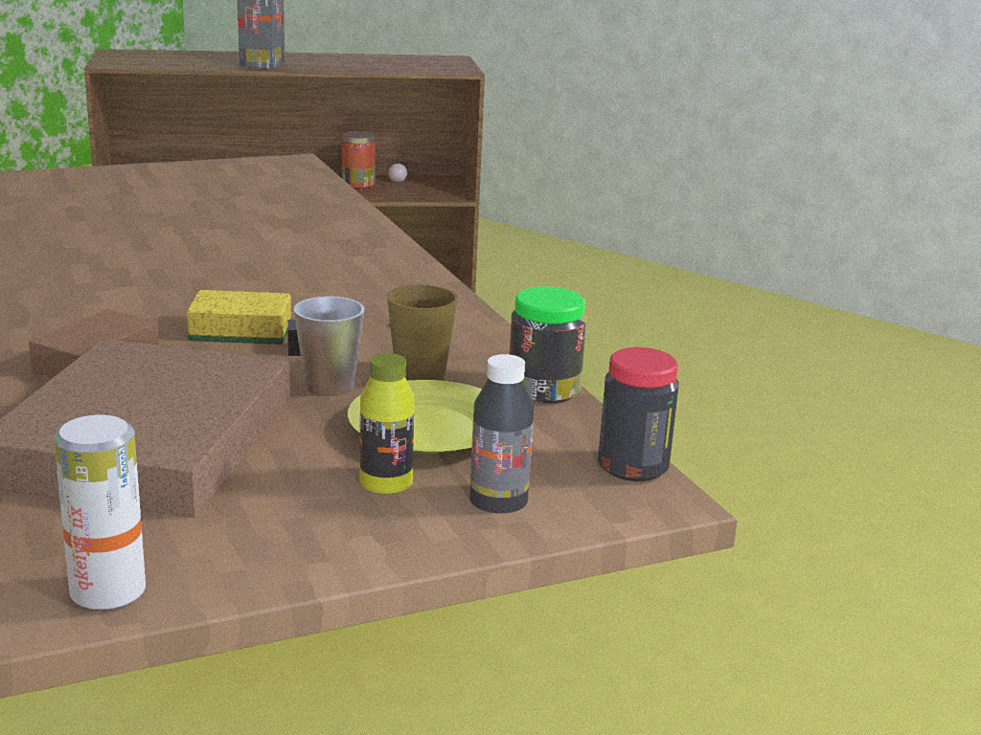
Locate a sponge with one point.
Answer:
(239, 317)

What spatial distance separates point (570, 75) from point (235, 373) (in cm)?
325.1

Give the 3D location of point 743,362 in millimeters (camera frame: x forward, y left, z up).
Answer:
(3504, -700, 15)

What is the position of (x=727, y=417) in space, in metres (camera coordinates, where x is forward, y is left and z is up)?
(3.170, -0.592, -0.126)

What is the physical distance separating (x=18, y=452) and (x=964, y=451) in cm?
253.6

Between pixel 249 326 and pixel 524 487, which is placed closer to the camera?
pixel 524 487

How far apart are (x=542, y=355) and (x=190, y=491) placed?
37.9 centimetres

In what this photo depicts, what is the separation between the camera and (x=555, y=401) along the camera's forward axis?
125.7cm

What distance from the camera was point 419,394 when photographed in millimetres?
1239

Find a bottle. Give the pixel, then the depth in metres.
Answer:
[387, 427], 1.055 metres

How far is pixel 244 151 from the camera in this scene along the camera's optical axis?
2.903m

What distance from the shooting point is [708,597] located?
242.6 cm

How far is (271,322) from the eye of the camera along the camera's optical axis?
135.7 cm

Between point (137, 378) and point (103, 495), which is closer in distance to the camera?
point (103, 495)

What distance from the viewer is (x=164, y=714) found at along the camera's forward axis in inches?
80.50

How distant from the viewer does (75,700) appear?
2067 millimetres

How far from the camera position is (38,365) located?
1.266m

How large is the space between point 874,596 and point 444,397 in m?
1.508

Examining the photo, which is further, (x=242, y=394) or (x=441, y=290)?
(x=441, y=290)
